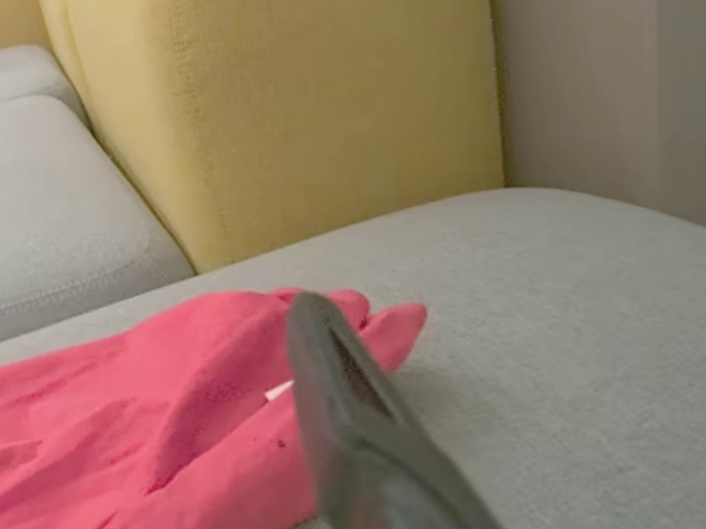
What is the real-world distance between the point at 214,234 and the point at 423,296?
29.9 cm

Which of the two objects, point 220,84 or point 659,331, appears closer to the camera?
point 659,331

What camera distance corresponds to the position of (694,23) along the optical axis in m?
0.621

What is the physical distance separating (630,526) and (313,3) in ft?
1.577

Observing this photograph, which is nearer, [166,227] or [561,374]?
[561,374]

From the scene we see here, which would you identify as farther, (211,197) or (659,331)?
(211,197)

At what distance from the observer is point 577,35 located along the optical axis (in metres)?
0.681

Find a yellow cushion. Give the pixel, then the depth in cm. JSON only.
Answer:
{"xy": [275, 28], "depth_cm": 64.7}

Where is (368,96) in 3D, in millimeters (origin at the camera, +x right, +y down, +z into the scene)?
(12, -150, 702)

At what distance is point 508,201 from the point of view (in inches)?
24.65

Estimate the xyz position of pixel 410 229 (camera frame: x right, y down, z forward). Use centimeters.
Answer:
(4.0, -2.6, 59.8)

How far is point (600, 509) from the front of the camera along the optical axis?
32.3cm

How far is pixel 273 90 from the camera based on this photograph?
666 millimetres

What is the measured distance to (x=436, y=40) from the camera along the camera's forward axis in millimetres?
712

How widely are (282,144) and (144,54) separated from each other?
15.8 centimetres

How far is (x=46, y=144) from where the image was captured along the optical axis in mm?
1093

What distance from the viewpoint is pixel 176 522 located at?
284 mm
